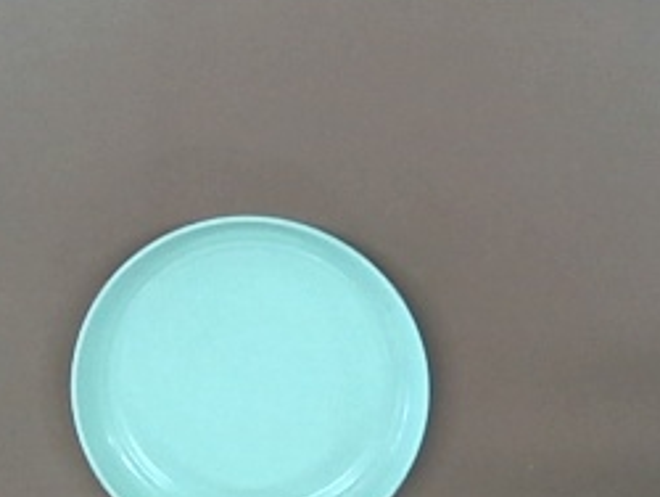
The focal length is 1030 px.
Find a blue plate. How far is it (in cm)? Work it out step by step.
Pixel: (252, 374)
Edge pixels: (72, 388), (429, 388)
Span in the image = 429 - 72 = 357 px
Real span ≈ 19.8 cm
Depth = focal length * real span / span in the image = 1030 * 19.8 / 357 = 57.1 cm
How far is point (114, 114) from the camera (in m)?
0.567
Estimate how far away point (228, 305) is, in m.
0.577
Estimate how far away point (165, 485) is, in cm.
59.5
